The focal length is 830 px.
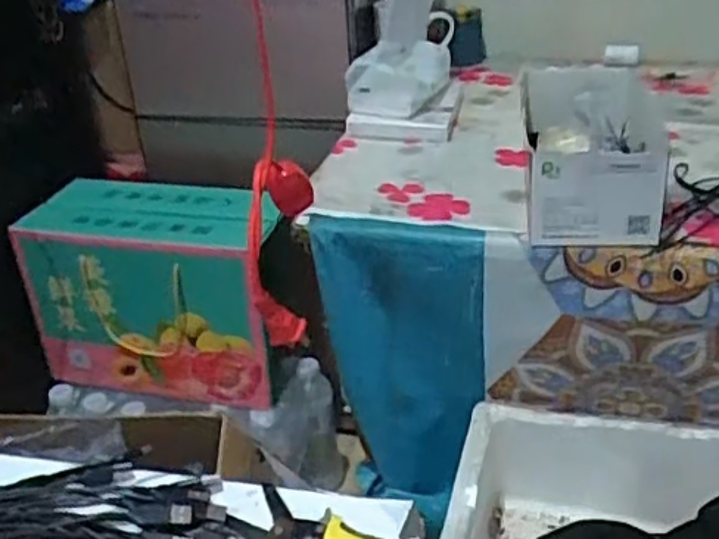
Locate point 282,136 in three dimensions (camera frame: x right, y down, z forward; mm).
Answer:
(-99, -170, 1064)

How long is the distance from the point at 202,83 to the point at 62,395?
0.46 metres

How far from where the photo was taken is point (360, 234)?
0.83m

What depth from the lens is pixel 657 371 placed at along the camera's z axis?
860 mm

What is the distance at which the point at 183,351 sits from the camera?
1046 millimetres

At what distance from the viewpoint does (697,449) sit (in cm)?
88.2

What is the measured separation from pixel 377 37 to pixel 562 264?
43.4cm

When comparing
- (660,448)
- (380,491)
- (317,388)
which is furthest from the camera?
(317,388)

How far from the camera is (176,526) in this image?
1.671ft

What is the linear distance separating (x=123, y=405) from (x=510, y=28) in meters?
0.75

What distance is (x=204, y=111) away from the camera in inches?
42.00

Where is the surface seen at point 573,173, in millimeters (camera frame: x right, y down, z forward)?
(194, -87, 751)

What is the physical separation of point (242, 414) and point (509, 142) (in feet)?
1.55

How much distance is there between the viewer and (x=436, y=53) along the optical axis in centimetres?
111.2

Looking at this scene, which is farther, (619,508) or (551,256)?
(619,508)

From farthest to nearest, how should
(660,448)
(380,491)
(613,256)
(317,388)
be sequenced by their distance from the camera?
1. (317,388)
2. (380,491)
3. (660,448)
4. (613,256)

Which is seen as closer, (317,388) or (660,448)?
(660,448)

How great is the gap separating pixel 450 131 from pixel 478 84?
0.611 feet

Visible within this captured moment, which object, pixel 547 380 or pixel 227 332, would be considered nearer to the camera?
pixel 547 380

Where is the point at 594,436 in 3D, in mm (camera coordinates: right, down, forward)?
(256, 182, 901)

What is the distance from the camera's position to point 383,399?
952mm

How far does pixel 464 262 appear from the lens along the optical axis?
0.82 meters

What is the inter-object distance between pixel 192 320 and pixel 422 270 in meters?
0.33
